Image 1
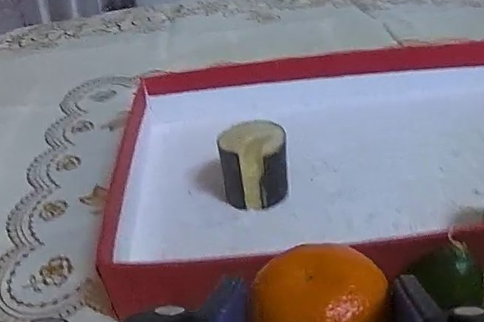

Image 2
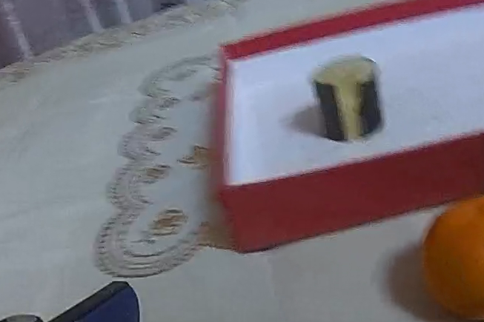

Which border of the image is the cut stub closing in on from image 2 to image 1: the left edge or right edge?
left edge
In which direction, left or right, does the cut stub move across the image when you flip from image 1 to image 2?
right
